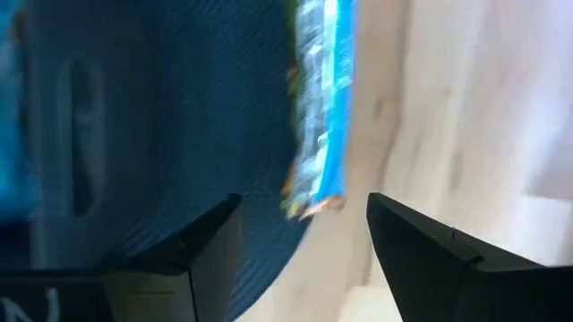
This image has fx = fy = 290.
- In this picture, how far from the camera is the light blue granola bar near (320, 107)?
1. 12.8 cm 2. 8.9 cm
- 1. 12.8 cm
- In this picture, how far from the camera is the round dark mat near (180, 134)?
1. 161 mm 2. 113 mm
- 1. 161 mm
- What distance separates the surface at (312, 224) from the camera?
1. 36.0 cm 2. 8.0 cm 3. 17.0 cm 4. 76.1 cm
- 3. 17.0 cm
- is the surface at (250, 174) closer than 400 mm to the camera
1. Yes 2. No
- 1. Yes
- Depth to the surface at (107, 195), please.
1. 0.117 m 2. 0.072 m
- 1. 0.117 m
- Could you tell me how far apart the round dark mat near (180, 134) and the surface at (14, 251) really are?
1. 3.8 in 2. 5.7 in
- 1. 3.8 in
